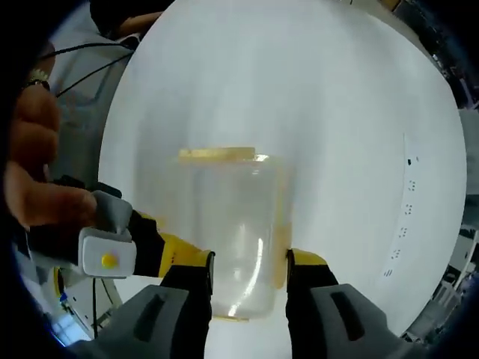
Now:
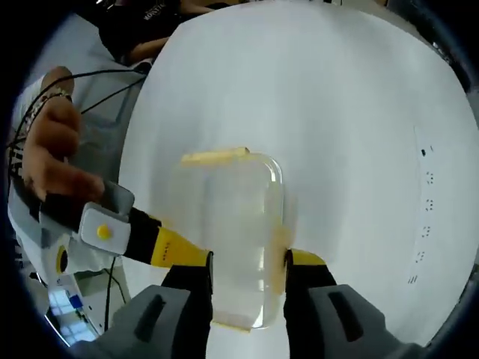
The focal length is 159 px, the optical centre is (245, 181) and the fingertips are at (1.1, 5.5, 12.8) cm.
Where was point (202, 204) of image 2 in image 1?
[197, 201]
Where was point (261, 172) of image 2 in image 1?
[265, 173]
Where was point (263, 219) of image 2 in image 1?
[264, 220]
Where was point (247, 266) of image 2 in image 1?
[245, 262]
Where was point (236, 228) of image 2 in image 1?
[235, 225]
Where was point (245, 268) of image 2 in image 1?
[243, 264]
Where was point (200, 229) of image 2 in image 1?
[194, 227]
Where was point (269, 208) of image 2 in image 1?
[271, 209]
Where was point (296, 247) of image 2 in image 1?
[295, 247]
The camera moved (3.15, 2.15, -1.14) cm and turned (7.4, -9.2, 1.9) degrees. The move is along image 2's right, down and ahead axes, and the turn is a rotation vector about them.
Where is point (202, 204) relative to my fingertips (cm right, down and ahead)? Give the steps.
In image 1: (197, 201)
Lens distortion: small
Without the rotation = (197, 201) rotated by (-7.4, 9.2, -1.9) degrees = (224, 222)
Shift in x = 224 - 202 = 22 px
Pixels from centre = 224 - 245 = -21 px
Depth = (focal length · move right - pixels from centre · move ahead) / shift = (159 · 3.15 - (-21) · (-1.14)) / 22 = (500.85 - 23.94) / 22 = 476.91 / 22 = 21.7 cm
Right of the camera ≈ -6.1 cm
Down from the camera ≈ 3.2 cm
From the fingertips = (right, down, depth) - fingertips = (-6.1, 3.2, 21.7) - (1.1, 5.5, 12.8) = (-7.2, -2.3, 8.9) cm
Between the fingers? no
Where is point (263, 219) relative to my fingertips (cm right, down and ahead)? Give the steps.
In image 1: (264, 220)
Lens distortion: small
Without the rotation = (264, 220) rotated by (-7.4, 9.2, -1.9) degrees = (294, 243)
Shift in x = 294 - 263 = 31 px
Pixels from centre = 294 - 245 = 49 px
Depth = (focal length · move right - pixels from centre · move ahead) / shift = (159 · 3.15 - 49 · (-1.14)) / 31 = (500.85 - (-55.86)) / 31 = 556.71 / 31 = 18.0 cm
Right of the camera = (x - centre x) · depth / focal length = (263 - 245) · 18.0 / 159 = 2.0 cm
Down from the camera = (y - centre y) · depth / focal length = (219 - 181) · 18.0 / 159 = 4.3 cm
From the fingertips = (right, down, depth) - fingertips = (2.0, 4.3, 18.0) - (1.1, 5.5, 12.8) = (0.9, -1.2, 5.2) cm
Between the fingers? no
